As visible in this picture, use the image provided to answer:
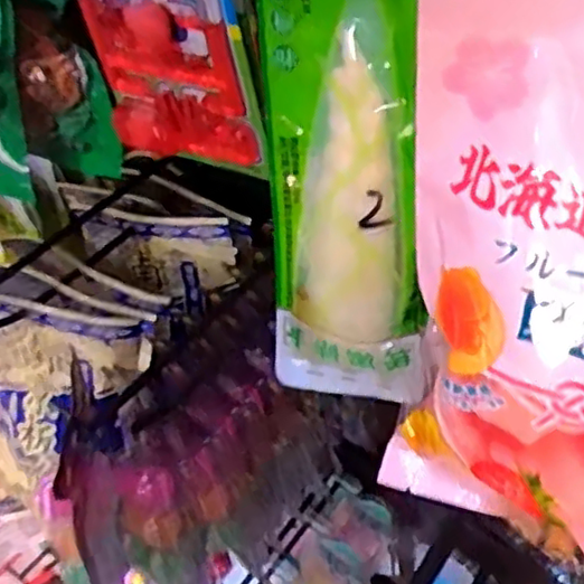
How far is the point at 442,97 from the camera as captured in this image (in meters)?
0.232

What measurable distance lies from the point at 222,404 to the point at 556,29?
33.4cm

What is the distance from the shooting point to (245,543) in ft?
1.775

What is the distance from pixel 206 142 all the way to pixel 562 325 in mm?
239

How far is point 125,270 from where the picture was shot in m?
0.601

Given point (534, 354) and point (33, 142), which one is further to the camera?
point (33, 142)

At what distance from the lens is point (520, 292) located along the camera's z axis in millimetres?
229

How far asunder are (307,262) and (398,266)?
0.047 m

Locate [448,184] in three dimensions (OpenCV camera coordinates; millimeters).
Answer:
(52, -36, 241)

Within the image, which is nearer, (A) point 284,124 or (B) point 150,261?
(A) point 284,124

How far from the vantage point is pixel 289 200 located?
1.169 ft

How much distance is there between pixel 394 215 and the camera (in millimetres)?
331

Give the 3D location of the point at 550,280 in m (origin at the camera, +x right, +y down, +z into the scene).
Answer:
(0.082, -0.004, 0.224)

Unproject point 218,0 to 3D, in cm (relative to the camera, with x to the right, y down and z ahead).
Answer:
(-3.2, -12.9, 33.2)

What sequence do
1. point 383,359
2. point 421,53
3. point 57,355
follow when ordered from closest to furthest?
point 421,53, point 383,359, point 57,355

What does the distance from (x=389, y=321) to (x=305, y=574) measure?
1.607 feet

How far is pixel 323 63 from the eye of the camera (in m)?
0.309

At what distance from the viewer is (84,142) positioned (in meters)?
0.499

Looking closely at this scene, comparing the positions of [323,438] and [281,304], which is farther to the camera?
[323,438]

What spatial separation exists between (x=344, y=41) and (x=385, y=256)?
10.0cm

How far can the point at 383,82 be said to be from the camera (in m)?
0.302

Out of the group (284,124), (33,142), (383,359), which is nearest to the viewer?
(284,124)

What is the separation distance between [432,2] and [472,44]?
0.018 meters
